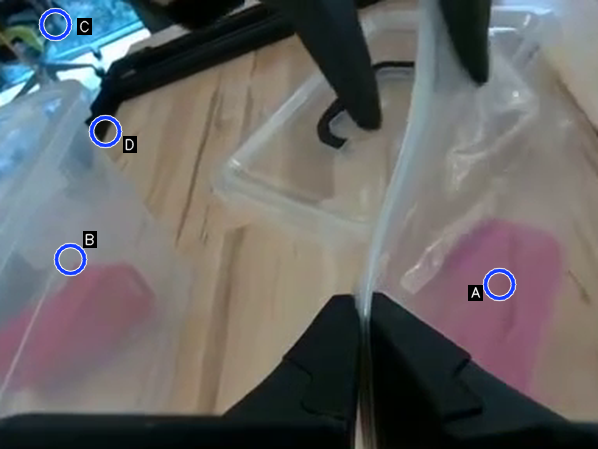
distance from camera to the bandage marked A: 0.266 meters
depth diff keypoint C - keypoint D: 2.515 meters
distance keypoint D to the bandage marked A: 0.494 meters
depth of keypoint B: 0.271 meters
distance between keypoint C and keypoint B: 3.404 meters
